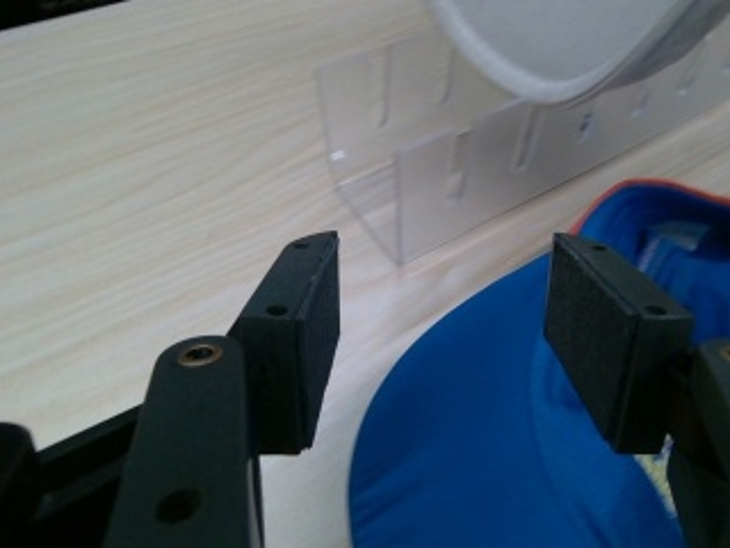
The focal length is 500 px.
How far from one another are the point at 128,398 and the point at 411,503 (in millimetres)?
117

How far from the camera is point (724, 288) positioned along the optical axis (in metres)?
0.17

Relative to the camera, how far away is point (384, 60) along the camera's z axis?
223mm

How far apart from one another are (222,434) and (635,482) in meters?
0.16

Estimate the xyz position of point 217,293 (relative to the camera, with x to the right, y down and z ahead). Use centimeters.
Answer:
(-6.5, 0.9, 22.9)

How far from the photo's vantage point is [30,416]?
20.1 cm

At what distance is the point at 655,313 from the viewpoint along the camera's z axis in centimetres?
7.4

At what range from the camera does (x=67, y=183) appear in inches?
11.04

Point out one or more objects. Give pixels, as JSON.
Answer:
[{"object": "clear rack", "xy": [466, 172]}]

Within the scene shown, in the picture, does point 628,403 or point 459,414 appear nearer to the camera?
point 628,403

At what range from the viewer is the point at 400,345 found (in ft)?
0.68

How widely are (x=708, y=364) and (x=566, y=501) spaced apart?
0.391 feet

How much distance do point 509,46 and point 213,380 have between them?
19.0 centimetres

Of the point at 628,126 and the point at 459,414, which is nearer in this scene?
the point at 459,414

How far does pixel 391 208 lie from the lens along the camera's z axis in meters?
0.25

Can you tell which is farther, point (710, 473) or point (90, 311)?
point (90, 311)

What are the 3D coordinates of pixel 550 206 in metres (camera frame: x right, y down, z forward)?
(0.096, -0.035, 0.247)

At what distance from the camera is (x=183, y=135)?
0.30m
